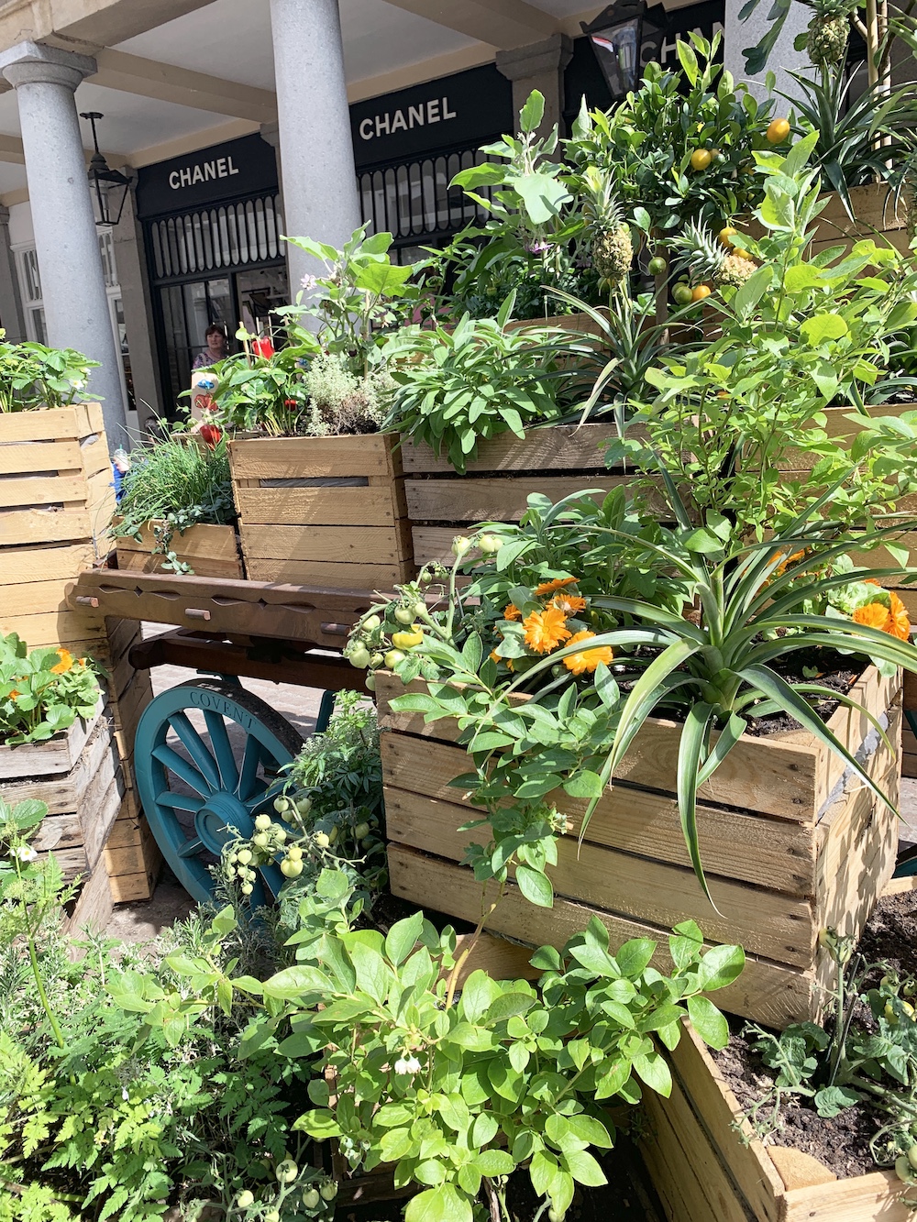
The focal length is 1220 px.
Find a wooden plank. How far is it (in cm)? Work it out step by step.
Pixel: (624, 821)
Edges: (385, 766), (811, 865)
Span in pixels = sqrt((811 - 385)^2 + (865 - 766)^2) = 437 px
True span: about 69.9 cm
Distance = focal length * true span / span in pixels = 1220 * 69.9 / 437 = 195.1 cm
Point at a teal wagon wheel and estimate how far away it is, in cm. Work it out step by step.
Pixel: (209, 773)
Edges: (194, 897), (219, 682)
Span in pixels = sqrt((219 - 194)^2 + (897 - 682)^2) = 216 px
True span: about 63.9 cm
Distance = focal length * true span / span in pixels = 1220 * 63.9 / 216 = 360.9 cm
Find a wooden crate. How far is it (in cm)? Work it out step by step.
Pixel: (640, 851)
Edges: (387, 825), (893, 862)
Span in pixels = sqrt((893 - 387)^2 + (862 - 825)^2) = 507 px
True span: about 81.5 cm
Distance = focal length * true span / span in pixels = 1220 * 81.5 / 507 = 196.1 cm
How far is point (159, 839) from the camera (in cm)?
369.8
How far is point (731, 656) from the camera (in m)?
1.960
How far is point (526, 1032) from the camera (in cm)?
185.0
